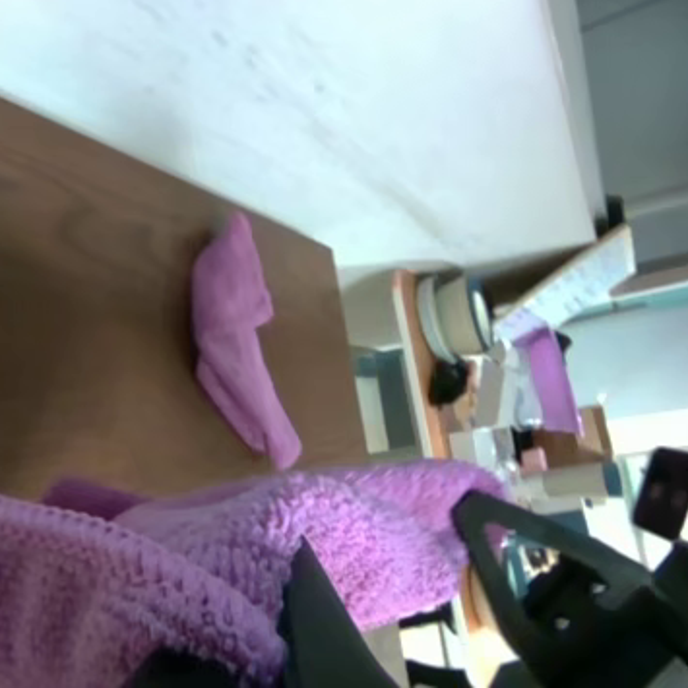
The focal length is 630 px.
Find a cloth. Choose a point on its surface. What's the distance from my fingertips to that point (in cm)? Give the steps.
Where the fingertips would meet: at (250, 564), depth ≈ 9.5 cm
Cloth: at (233, 307), depth ≈ 62.2 cm
Forward = object depth − fingertip depth = 62.2 − 9.5 = 52.7 cm
Right of the fingertips ≈ -2.2 cm
Down from the fingertips ≈ -6.7 cm
Straight-line distance = √(forward² + right² + down²) = √(52.7² + (-2.2)² + (-6.7)²) = 53.2 cm
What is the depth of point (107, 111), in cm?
54.0
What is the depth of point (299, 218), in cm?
86.5
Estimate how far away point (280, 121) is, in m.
0.617
